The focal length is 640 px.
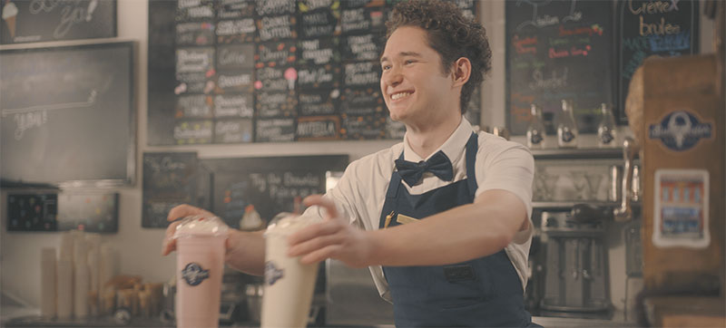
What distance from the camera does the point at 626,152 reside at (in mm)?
1604

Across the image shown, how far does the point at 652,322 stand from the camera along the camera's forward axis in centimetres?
101

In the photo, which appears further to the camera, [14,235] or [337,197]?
[14,235]

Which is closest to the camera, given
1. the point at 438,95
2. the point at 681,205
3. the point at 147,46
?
the point at 681,205

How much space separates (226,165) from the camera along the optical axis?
413 centimetres

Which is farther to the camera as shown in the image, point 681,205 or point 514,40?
point 514,40

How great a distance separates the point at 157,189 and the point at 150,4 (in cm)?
126

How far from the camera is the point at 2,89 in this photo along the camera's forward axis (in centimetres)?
458

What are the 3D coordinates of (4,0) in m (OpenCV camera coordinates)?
(-2.62, -1.19, 4.69)

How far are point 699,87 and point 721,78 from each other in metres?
0.04

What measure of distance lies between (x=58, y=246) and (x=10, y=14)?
1.73 meters

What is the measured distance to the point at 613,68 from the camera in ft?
11.8

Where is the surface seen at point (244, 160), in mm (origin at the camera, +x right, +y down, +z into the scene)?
(-756, -20, 4105)

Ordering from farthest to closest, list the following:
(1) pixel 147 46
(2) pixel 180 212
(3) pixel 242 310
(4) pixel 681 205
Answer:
1. (1) pixel 147 46
2. (3) pixel 242 310
3. (2) pixel 180 212
4. (4) pixel 681 205

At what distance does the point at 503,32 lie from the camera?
381cm

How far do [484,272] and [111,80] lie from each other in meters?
3.55

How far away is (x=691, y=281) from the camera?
1059 mm

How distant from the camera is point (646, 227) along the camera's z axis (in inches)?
42.4

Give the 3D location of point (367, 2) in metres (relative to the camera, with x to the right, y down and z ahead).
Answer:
(0.03, -1.01, 4.02)

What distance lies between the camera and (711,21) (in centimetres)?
346

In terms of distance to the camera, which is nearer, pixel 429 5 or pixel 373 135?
pixel 429 5

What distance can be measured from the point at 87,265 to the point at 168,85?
126cm

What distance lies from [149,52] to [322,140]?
54.2 inches
